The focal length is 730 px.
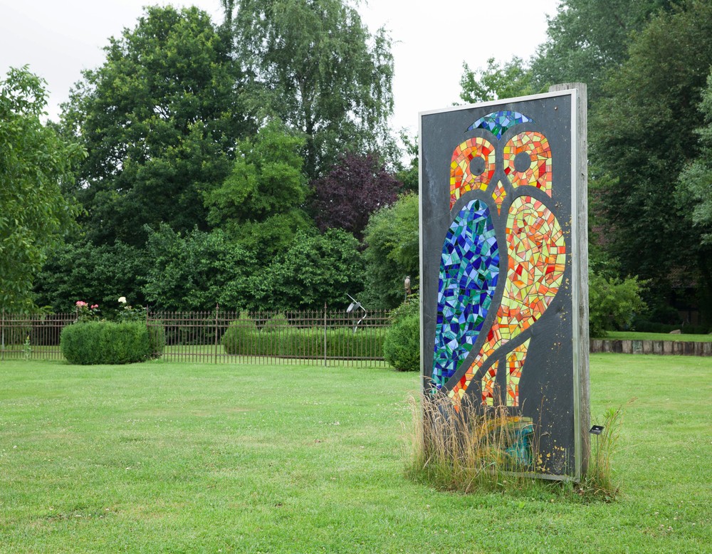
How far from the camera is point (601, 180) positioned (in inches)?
1048

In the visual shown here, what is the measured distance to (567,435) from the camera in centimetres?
584

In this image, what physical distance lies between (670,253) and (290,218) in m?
17.6

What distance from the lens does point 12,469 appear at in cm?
705

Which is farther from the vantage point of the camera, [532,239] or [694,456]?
[694,456]

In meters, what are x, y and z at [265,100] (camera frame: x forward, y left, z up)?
(35.72, 4.41, 8.63)

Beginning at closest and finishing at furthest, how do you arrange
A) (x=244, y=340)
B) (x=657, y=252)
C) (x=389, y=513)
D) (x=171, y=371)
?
(x=389, y=513) → (x=171, y=371) → (x=244, y=340) → (x=657, y=252)

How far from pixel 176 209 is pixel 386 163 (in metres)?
11.4

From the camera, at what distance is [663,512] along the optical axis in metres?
5.46

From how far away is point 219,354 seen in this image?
25.2 m

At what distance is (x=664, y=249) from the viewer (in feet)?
96.0

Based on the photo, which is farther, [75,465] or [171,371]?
[171,371]

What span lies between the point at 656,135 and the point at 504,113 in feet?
81.2

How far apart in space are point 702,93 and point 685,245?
7.11 metres

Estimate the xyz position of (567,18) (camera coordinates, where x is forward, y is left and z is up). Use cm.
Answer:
(4088, -1187, 1446)

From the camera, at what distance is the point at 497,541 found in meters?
4.79

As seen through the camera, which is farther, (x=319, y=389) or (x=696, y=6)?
(x=696, y=6)

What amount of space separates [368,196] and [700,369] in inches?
831

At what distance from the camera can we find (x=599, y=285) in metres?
24.8

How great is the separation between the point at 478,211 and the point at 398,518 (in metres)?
2.66

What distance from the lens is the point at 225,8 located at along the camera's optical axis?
38.7 metres

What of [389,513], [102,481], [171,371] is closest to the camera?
[389,513]

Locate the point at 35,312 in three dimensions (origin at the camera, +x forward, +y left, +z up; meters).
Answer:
(9.48, 4.17, -0.46)
